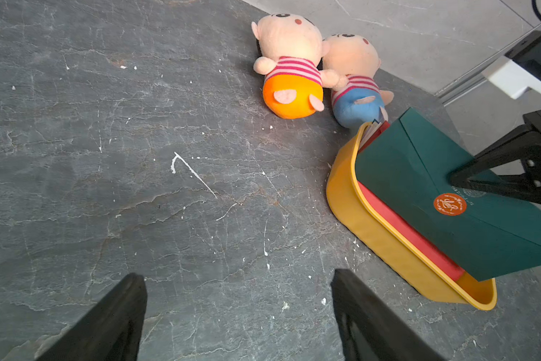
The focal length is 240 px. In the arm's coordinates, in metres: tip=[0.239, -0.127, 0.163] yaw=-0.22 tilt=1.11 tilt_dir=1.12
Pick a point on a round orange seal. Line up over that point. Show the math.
Round orange seal: pixel (450, 203)
Going straight down, the gripper lands at: (164, 308)
Error right in the picture ~ 0.295 m
Error up in the picture ~ 0.097 m
Picture right, in the arm's axes = (cos(yaw), sin(yaw)) = (cos(-0.22), sin(-0.22)) = (0.976, -0.218)
Picture up, in the arm's axes = (-sin(yaw), cos(yaw)) = (0.218, 0.976)
Move = error right * picture right + error up * picture up = 0.295 * (0.976, -0.218) + 0.097 * (0.218, 0.976) = (0.309, 0.030) m
Goal = tip + move = (0.239, -0.127) + (0.309, 0.030) = (0.548, -0.097) m
Length of the move = sqrt(0.309**2 + 0.030**2) = 0.310 m
Lined up before moving (within 0.02 m)? 0.310 >= 0.02, so no
